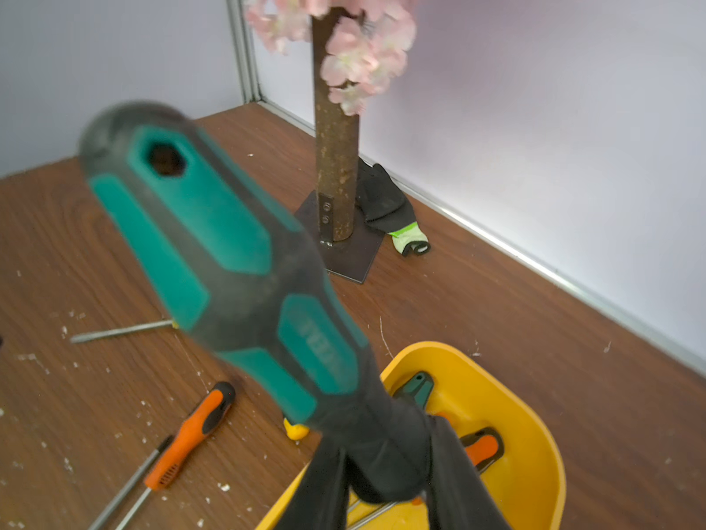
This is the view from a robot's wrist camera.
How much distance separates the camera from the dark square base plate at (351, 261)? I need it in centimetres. Roughly 44.6 centimetres.
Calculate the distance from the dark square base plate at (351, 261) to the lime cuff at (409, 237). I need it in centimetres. 9.8 centimetres
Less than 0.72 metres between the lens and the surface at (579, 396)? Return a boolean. True
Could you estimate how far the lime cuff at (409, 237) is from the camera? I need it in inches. I'd say 18.1 inches.
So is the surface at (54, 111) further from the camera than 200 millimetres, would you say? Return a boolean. True
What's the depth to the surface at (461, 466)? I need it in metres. 0.068 metres from the camera.
